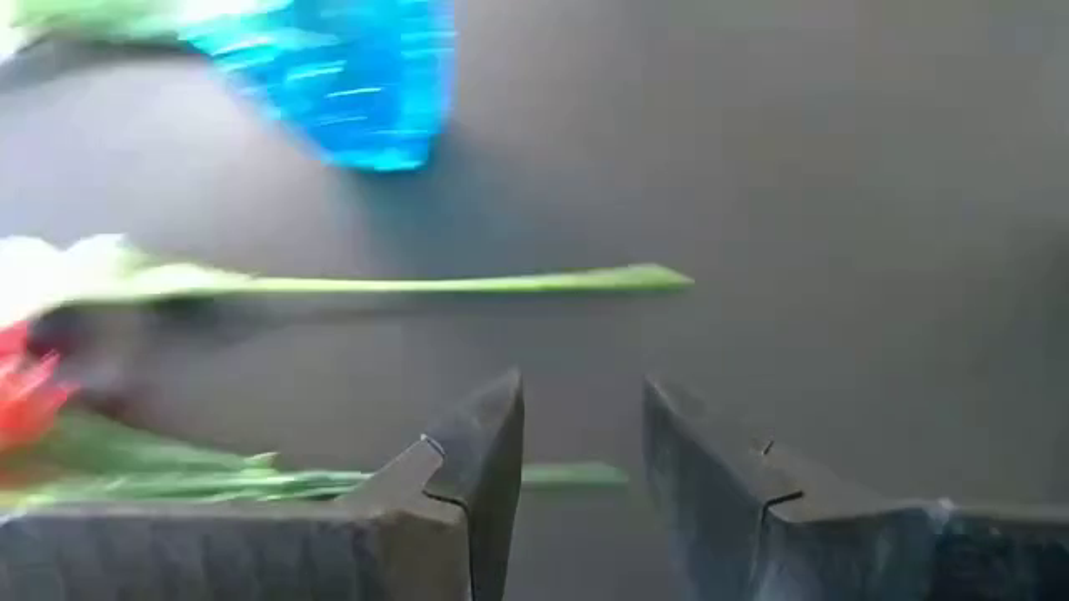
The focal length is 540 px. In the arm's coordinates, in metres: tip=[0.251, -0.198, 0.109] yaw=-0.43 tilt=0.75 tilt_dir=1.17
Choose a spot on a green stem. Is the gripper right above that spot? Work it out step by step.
Green stem: pixel (418, 286)
Spot straight below the gripper: (573, 467)
Error right in the image ~ -0.070 m
Error up in the image ~ 0.080 m
Image right, in the arm's axes = (cos(yaw), sin(yaw)) = (cos(-0.43), sin(-0.43)) = (0.909, -0.417)
Image up, in the arm's axes = (-sin(yaw), cos(yaw)) = (0.417, 0.909)
Move = error right * image right + error up * image up = -0.070 * (0.909, -0.417) + 0.080 * (0.417, 0.909) = (-0.030, 0.102) m
Goal = tip + move = (0.251, -0.198) + (-0.030, 0.102) = (0.221, -0.096) m
Distance to move = sqrt((-0.030)**2 + 0.102**2) = 0.106 m
Lined up (within 0.02 m)? 0.106 >= 0.02, so no
